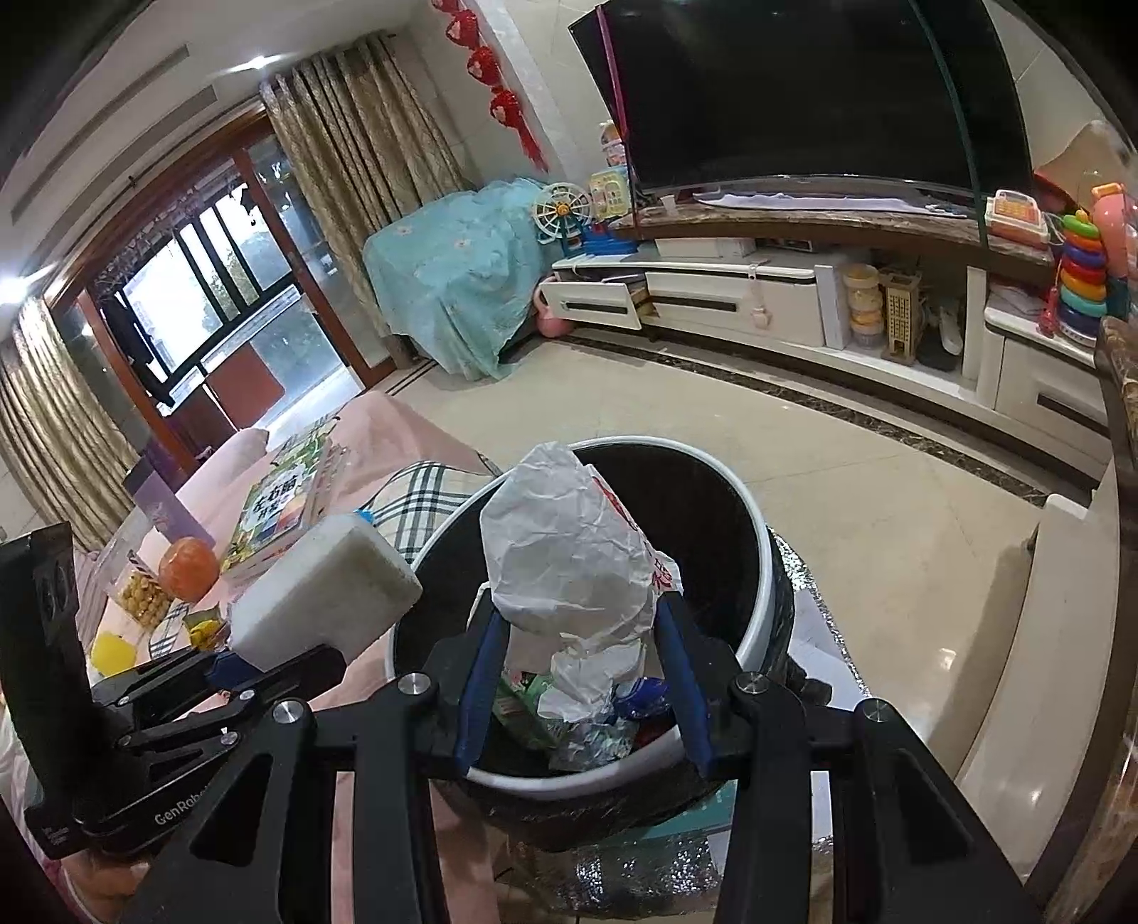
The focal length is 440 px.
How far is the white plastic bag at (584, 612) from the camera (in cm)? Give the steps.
True size ≈ 6.4 cm
Endpoints: (489, 501), (638, 675)
Size in pixels = √((638 − 489)² + (675 − 501)²) = 229 px
Distance from the camera = focal length × true size ÷ size in pixels = 440 × 6.4 ÷ 229 = 12.3 cm
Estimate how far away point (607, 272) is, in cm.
139.7
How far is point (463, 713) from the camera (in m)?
0.07
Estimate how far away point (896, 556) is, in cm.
60.4
